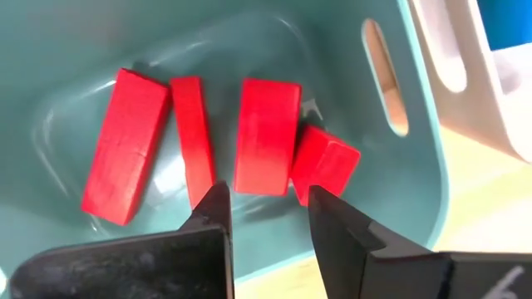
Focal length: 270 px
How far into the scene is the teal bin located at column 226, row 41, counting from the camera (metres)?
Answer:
Depth: 0.154 metres.
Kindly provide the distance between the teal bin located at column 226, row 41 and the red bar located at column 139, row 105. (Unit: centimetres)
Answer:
About 6.0 centimetres.
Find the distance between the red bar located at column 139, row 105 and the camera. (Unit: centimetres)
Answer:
Approximately 14.7 centimetres.
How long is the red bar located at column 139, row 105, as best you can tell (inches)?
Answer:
I'd put the red bar located at column 139, row 105 at 3.4 inches.
